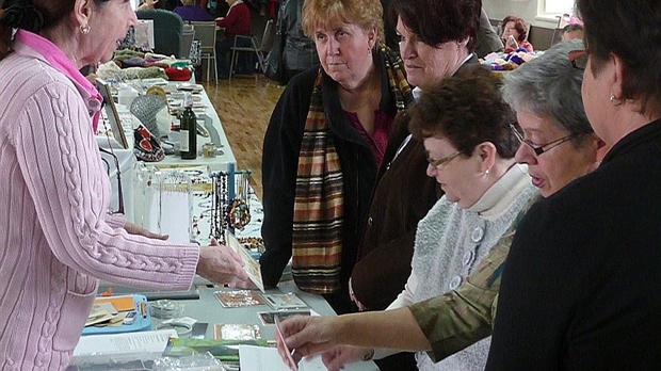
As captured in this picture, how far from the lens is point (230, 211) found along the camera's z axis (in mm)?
2826

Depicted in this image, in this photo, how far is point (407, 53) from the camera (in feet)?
7.81

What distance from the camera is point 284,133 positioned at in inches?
100

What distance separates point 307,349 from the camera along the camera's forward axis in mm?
1610

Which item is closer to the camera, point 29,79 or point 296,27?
point 29,79

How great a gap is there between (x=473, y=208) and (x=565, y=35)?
1.81m

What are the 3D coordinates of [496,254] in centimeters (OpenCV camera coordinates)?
(29, 12, 155)

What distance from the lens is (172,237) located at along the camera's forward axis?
280 centimetres

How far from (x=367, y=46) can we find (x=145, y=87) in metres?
3.03

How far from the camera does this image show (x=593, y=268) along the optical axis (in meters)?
0.91

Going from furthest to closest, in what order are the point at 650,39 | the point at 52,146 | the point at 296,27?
the point at 296,27, the point at 52,146, the point at 650,39

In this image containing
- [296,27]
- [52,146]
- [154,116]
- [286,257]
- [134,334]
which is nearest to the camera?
[52,146]

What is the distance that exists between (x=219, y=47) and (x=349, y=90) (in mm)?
10964

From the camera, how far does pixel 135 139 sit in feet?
11.8

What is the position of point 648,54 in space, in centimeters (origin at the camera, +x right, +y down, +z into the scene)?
(33, -14, 91)

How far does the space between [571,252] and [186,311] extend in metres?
1.52

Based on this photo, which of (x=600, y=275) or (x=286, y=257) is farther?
(x=286, y=257)

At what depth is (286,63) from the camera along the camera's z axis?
6.32 meters

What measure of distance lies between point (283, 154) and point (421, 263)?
76cm

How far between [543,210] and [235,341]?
1230 millimetres

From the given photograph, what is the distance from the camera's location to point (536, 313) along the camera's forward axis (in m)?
0.95

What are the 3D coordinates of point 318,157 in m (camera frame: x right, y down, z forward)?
(-0.03, -0.08, 2.49)

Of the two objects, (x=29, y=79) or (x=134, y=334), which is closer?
(x=29, y=79)
